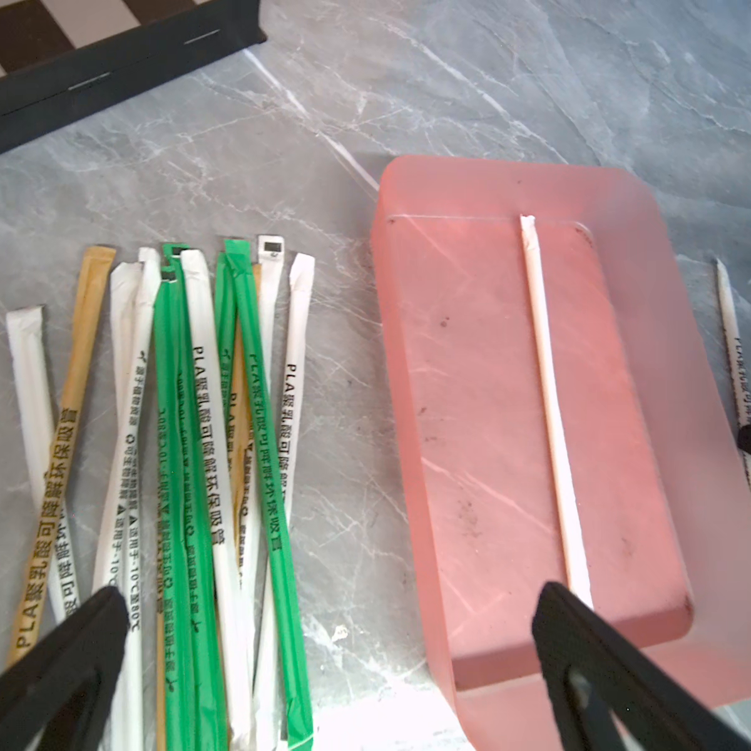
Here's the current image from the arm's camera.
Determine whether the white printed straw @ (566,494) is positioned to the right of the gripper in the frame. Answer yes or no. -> yes
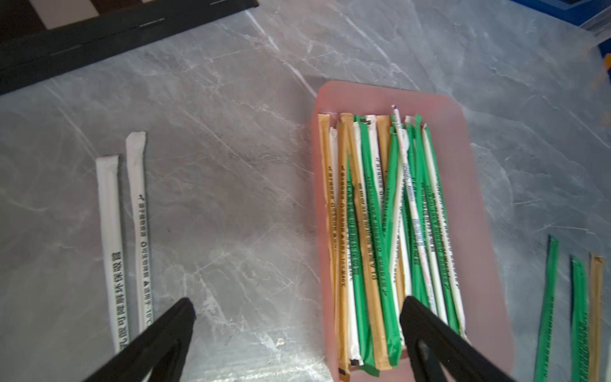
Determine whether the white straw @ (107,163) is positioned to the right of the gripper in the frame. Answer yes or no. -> no
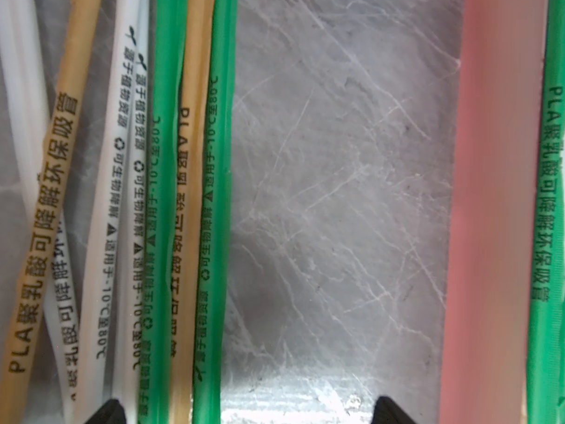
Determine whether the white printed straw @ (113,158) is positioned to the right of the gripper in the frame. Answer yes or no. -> no
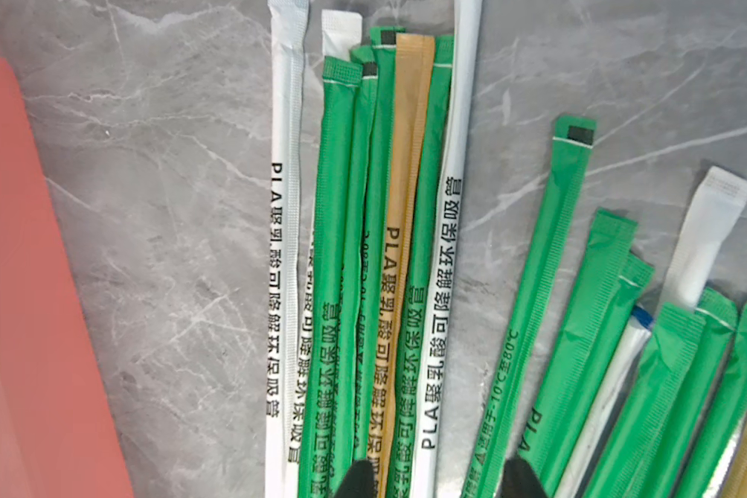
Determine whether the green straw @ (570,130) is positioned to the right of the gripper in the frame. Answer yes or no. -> yes
